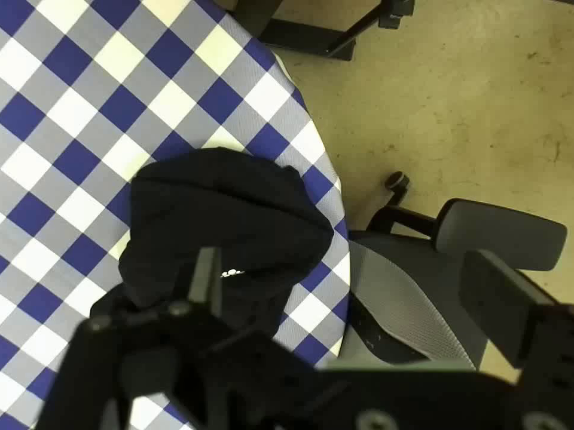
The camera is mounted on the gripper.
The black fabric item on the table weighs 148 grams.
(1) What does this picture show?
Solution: It shows a view from above of a black cloth on a checked table covering, with an office chair beside the table and dark gripper parts in the foreground.
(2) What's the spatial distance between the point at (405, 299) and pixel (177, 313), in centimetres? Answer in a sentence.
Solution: The Euclidean distance from the point at (405, 299) to pixel (177, 313) measures 57.4 centimeters.
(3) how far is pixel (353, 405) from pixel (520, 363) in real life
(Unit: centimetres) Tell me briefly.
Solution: distance from pixel (520, 363) to pixel (353, 405) is roughly 7.9 centimeters
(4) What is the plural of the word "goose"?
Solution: The plural of "goose" is "geese".
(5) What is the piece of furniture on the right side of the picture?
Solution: An office chair.
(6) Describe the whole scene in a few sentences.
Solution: A crumpled black cloth lies on a table covered with a blue, grey and white checked tablecloth. To the right is an office chair with a mesh part and a dark armrest, standing on a worn beige floor. Dark, blurry parts of a gripper fill the bottom of the view.
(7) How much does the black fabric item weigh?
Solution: It weighs 148 grams.
